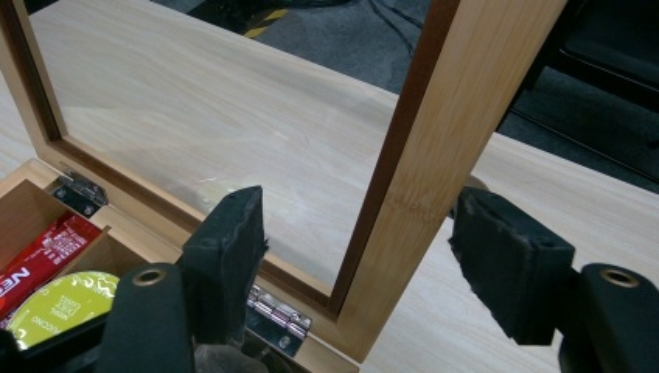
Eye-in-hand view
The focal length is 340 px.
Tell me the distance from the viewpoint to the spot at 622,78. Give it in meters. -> around 0.717 m
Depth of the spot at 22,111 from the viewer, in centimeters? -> around 18.9 cm
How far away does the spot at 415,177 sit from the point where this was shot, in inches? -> around 3.6 in
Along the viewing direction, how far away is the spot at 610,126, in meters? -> around 1.168 m
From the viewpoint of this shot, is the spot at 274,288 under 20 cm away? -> yes
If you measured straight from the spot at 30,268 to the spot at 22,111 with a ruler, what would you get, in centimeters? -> around 8.9 cm
